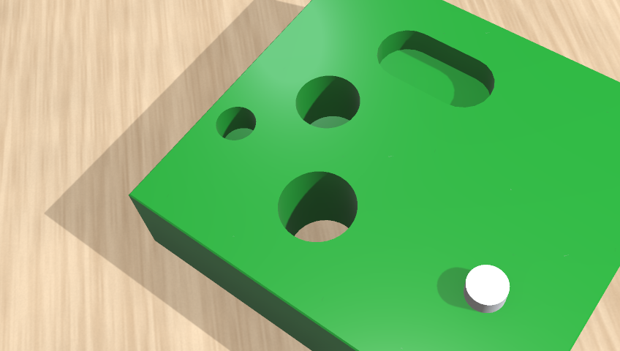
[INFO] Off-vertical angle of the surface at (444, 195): 90 degrees
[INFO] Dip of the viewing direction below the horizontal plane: 59 degrees
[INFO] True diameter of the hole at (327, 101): 2.4 centimetres
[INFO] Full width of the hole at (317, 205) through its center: 2.7 centimetres
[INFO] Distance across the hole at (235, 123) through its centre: 1.5 centimetres
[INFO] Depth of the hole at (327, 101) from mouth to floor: 2.6 centimetres
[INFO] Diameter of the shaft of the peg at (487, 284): 1.3 centimetres
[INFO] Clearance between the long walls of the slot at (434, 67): 2.3 centimetres
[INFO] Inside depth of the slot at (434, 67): 1.1 centimetres
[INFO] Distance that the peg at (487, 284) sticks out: 0.7 centimetres
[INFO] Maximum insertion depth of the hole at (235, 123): 1.4 centimetres
